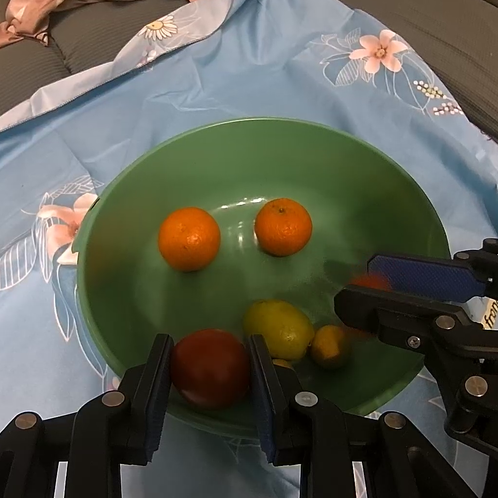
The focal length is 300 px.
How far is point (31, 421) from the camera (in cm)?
6.3
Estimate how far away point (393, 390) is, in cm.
9.4
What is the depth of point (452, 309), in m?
0.076
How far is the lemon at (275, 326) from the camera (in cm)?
17.7
